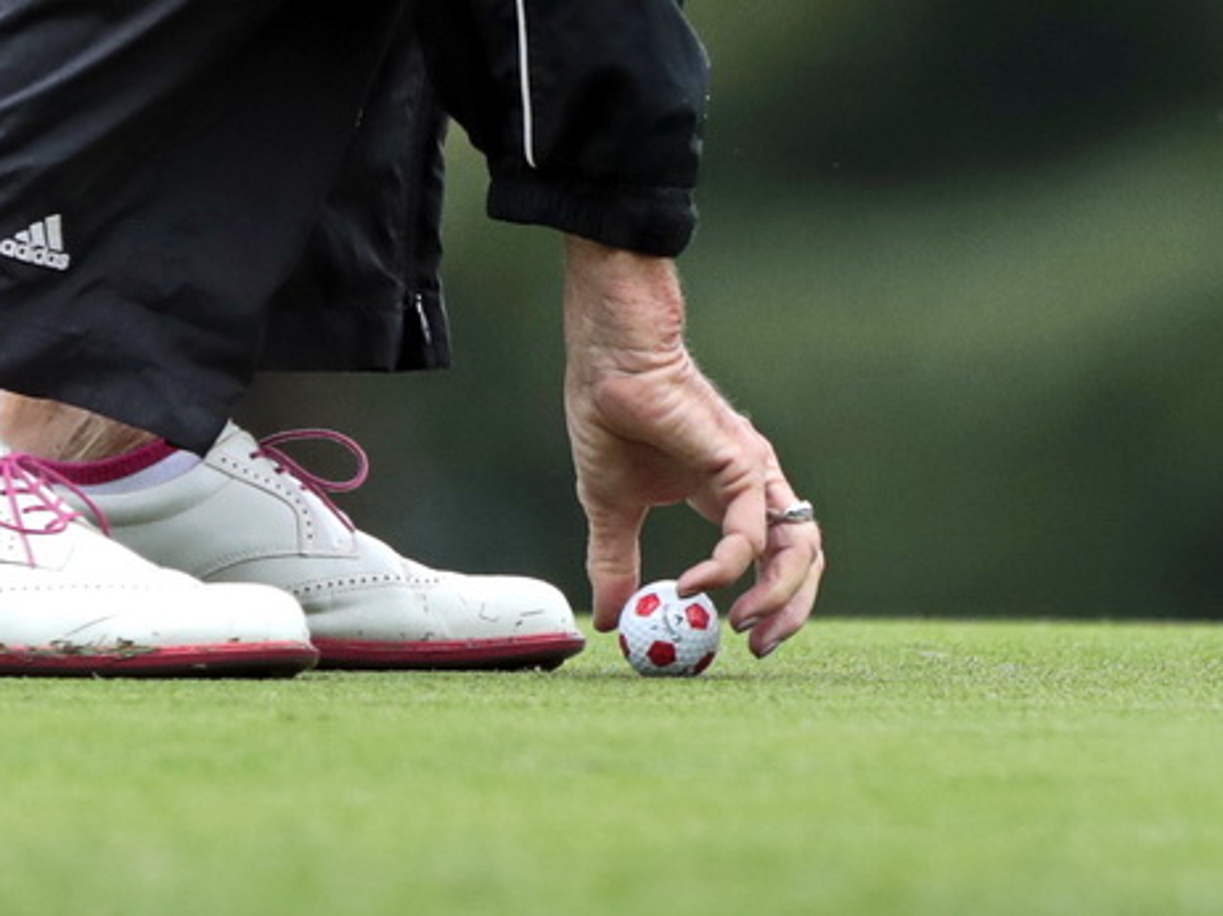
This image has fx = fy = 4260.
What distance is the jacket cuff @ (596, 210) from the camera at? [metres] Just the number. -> 1.86
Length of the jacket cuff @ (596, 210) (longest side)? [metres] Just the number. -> 0.09
